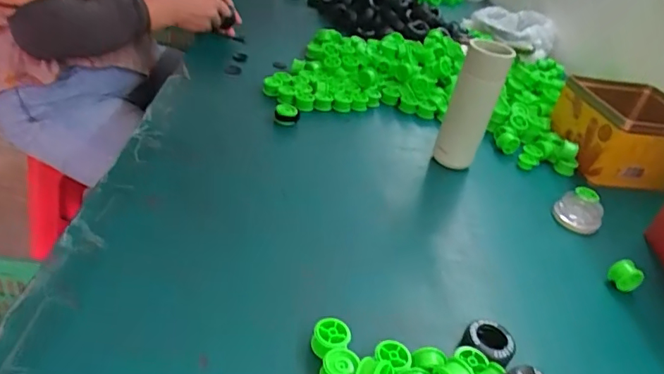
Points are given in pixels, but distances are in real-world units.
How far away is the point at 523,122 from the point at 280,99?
449 millimetres

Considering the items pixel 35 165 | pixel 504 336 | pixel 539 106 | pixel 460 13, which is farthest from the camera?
pixel 460 13

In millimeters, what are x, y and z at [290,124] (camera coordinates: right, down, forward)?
(-73, -109, 883)

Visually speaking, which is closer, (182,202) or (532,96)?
(182,202)

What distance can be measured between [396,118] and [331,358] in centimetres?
63.5

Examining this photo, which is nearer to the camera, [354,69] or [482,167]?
[482,167]

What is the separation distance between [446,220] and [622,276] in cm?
22.4

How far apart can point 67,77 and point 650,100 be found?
3.602ft

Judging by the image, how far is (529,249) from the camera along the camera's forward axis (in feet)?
2.274

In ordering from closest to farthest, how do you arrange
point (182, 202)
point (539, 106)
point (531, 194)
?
point (182, 202) < point (531, 194) < point (539, 106)

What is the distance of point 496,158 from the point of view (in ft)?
3.014

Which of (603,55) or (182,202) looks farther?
(603,55)

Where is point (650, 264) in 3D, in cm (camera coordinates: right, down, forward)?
(43.9, 10.7, 70.4)

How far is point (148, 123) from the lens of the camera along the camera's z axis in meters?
0.771

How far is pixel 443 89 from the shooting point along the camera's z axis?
106.3 cm

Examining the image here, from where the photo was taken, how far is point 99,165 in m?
0.997

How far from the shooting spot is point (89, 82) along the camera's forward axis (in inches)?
38.35

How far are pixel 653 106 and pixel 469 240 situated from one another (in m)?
0.559

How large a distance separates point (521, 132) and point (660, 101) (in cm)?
28.6

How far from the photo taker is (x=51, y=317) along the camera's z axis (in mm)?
478

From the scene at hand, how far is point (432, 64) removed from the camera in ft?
3.545

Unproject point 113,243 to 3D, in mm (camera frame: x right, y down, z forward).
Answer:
(-244, 63, 567)

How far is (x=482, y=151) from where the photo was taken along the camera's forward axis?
36.11 inches
